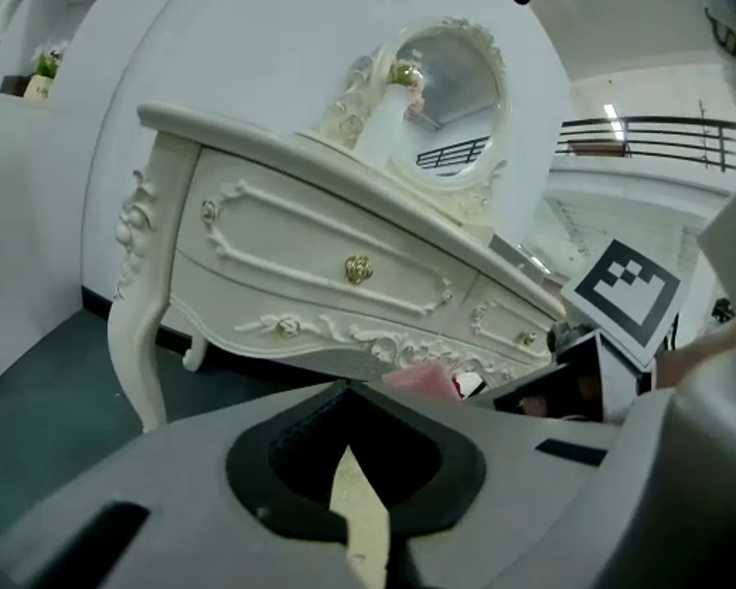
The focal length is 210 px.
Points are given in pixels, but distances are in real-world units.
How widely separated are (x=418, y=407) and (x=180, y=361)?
0.915m

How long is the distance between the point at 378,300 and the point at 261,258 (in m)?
0.151

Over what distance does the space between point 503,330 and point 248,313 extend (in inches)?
17.25

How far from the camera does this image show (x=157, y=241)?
17.1 centimetres

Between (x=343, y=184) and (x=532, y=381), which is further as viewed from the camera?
(x=343, y=184)

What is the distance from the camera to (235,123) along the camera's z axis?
13.4 centimetres

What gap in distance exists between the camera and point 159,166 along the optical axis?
0.138m

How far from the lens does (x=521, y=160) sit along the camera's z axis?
68.9 cm

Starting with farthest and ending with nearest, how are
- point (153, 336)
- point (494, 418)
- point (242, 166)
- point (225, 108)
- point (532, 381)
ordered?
1. point (225, 108)
2. point (153, 336)
3. point (242, 166)
4. point (532, 381)
5. point (494, 418)

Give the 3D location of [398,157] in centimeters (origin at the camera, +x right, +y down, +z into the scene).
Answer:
(9.7, -40.1, 55.8)

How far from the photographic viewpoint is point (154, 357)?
0.254m

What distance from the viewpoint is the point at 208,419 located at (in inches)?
2.45

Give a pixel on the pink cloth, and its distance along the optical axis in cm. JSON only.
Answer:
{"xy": [425, 378], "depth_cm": 16.9}

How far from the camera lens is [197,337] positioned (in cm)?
55.1

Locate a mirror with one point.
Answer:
[452,82]

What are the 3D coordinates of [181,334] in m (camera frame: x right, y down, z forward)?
(-0.677, 0.164, 0.616)

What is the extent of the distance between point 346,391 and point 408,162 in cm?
66.2

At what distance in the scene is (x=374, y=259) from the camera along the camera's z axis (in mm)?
245

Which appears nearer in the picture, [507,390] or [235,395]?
[507,390]
